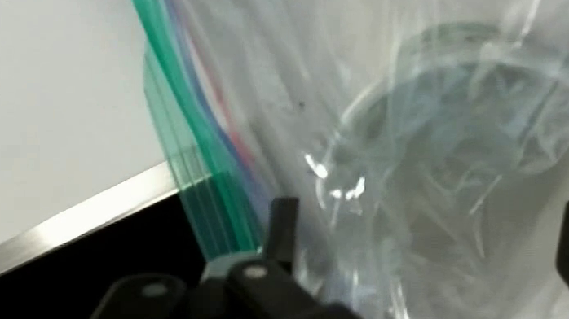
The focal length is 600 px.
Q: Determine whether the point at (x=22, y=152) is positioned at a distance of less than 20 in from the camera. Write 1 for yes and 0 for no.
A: 1
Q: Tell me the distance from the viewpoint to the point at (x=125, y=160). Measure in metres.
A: Approximately 0.326 m.
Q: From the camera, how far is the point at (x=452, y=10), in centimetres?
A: 26.1 cm, roughly.
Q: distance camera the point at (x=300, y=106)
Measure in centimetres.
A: Maybe 28.2 cm.
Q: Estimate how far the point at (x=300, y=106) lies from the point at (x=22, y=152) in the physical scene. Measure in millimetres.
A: The distance is about 162 mm.
